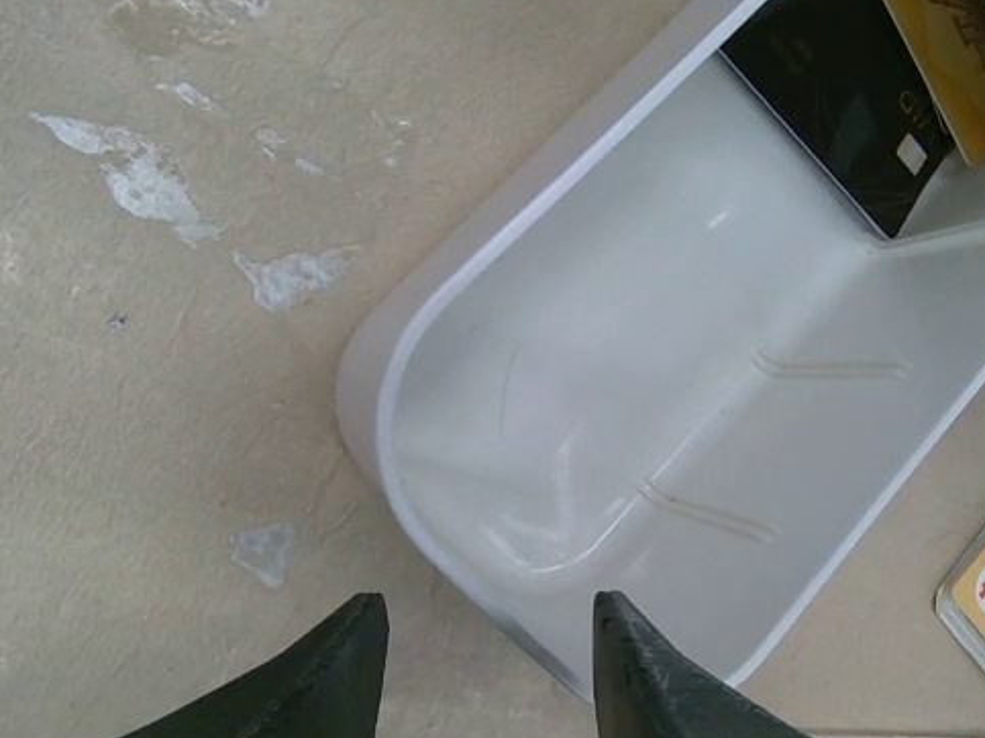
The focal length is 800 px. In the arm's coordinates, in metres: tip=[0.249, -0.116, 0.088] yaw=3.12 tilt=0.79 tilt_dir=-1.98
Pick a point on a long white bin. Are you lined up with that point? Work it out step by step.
Long white bin: pixel (659, 378)
Where the gripper would land if lowered vertically: (400, 535)
Error right in the image: about 0.078 m
Error up in the image: about 0.043 m
Image right, in the arm's axes = (cos(yaw), sin(yaw)) = (cos(3.12), sin(3.12)) = (-1.000, 0.022)
Image up, in the arm's axes = (-sin(yaw), cos(yaw)) = (-0.022, -1.000)
Move = error right * image right + error up * image up = 0.078 * (-1.000, 0.022) + 0.043 * (-0.022, -1.000) = (-0.079, -0.041) m
Target = tip + move = (0.249, -0.116) + (-0.079, -0.041) = (0.170, -0.157) m
Length of the move = sqrt((-0.079)^2 + (-0.041)^2) = 0.089 m
Lined up (within 0.02 m)? 0.089 >= 0.02, so no
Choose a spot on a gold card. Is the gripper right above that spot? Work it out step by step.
Gold card: pixel (945, 19)
Where the gripper would land if lowered vertically: (400, 535)
Error right in the image: about 0.160 m
Error up in the image: about 0.149 m
Image right, in the arm's axes = (cos(yaw), sin(yaw)) = (cos(3.12), sin(3.12)) = (-1.000, 0.022)
Image up, in the arm's axes = (-sin(yaw), cos(yaw)) = (-0.022, -1.000)
Move = error right * image right + error up * image up = 0.160 * (-1.000, 0.022) + 0.149 * (-0.022, -1.000) = (-0.163, -0.145) m
Target = tip + move = (0.249, -0.116) + (-0.163, -0.145) = (0.086, -0.261) m
Length of the move = sqrt((-0.163)^2 + (-0.145)^2) = 0.218 m
Lined up (within 0.02 m)? 0.218 >= 0.02, so no
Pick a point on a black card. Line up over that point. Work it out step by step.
Black card: pixel (822, 56)
Where the gripper would land if lowered vertically: (400, 535)
Error right in the image: about 0.124 m
Error up in the image: about 0.138 m
Image right, in the arm's axes = (cos(yaw), sin(yaw)) = (cos(3.12), sin(3.12)) = (-1.000, 0.022)
Image up, in the arm's axes = (-sin(yaw), cos(yaw)) = (-0.022, -1.000)
Move = error right * image right + error up * image up = 0.124 * (-1.000, 0.022) + 0.138 * (-0.022, -1.000) = (-0.127, -0.135) m
Target = tip + move = (0.249, -0.116) + (-0.127, -0.135) = (0.122, -0.251) m
Length of the move = sqrt((-0.127)^2 + (-0.135)^2) = 0.185 m
Already lined up (within 0.02 m)? 0.185 >= 0.02, so no
